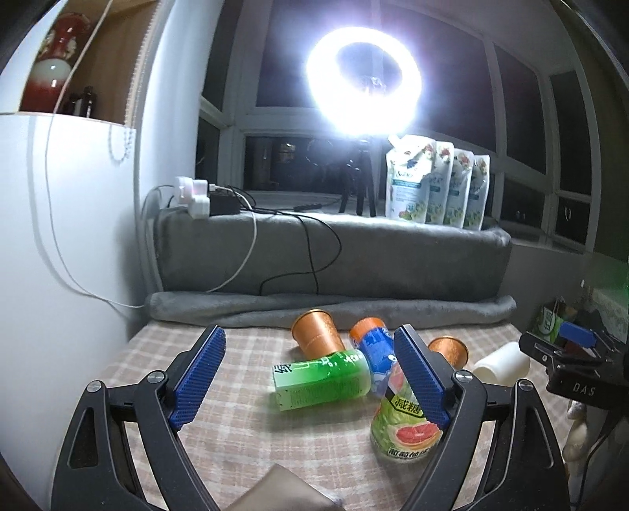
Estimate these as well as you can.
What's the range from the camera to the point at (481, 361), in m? It's roughly 0.265m from the lens.
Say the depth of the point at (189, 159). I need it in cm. Depth: 63.2cm.
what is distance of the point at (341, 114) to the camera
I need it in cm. 46.3cm or so.
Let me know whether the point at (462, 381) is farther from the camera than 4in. No.
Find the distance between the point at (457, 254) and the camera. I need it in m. 0.465m.
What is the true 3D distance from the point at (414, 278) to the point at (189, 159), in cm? Roughly 70.3cm in a straight line.
